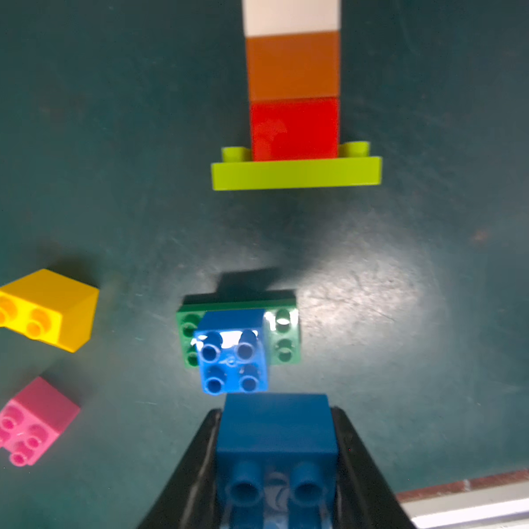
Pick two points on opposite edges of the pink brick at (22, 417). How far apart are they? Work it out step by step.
True span ≈ 3.3 cm
Edge pixels: (6, 404), (53, 443)
Apparent span = √((53 − 6)² + (443 − 404)²) = 61 px
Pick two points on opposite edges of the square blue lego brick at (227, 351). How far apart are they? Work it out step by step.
True span ≈ 3.2 cm
Edge pixels: (197, 353), (265, 350)
Apparent span = √((265 − 197)² + (353 − 350)²) = 68 px
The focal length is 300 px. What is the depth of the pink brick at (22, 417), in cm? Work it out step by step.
Distance = focal length × true span ÷ apparent span = 300 × 3.3 ÷ 61 = 16.2 cm
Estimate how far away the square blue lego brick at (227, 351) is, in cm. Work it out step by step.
Distance = focal length × true span ÷ apparent span = 300 × 3.2 ÷ 68 = 14.1 cm
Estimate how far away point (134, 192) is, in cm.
15.2
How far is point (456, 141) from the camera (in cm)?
13.8
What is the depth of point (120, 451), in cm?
19.7
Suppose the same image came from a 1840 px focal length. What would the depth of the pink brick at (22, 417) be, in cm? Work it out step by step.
Distance = focal length × true span ÷ apparent span = 1840 × 3.3 ÷ 61 = 99.5 cm
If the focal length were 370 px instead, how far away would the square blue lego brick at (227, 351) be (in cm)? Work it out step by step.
Distance = focal length × true span ÷ apparent span = 370 × 3.2 ÷ 68 = 17.4 cm
